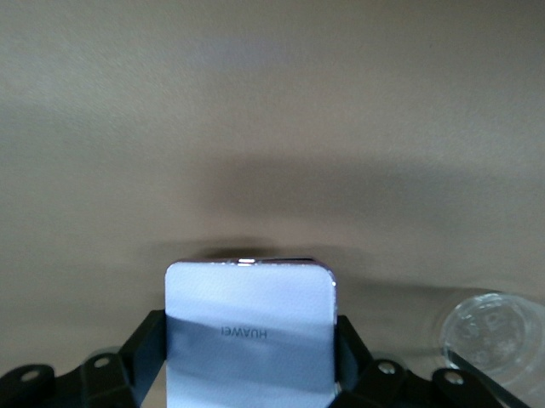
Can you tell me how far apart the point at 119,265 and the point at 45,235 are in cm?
3.9

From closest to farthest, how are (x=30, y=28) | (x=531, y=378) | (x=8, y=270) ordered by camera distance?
(x=30, y=28) < (x=8, y=270) < (x=531, y=378)

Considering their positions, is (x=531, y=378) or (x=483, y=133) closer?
(x=483, y=133)

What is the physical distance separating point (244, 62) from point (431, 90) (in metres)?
0.095

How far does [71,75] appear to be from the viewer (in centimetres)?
15.3

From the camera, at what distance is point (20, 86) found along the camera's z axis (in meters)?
0.153

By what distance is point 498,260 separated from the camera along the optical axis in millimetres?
187

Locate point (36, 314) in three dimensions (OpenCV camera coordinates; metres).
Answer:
(-0.128, 0.058, 0.175)

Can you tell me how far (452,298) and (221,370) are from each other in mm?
137

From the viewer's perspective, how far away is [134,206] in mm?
167

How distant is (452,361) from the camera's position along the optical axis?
199 mm

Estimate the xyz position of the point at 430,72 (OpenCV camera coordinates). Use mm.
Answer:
(78, -67, 164)

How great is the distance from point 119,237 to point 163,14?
0.363 ft

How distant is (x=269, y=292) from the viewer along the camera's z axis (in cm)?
13.4

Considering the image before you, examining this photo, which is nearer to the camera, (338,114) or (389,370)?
(389,370)

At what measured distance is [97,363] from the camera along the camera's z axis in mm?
109

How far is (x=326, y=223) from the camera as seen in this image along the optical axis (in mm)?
176

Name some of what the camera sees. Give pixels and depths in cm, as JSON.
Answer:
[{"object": "phone", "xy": [249, 327], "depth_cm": 13.5}]
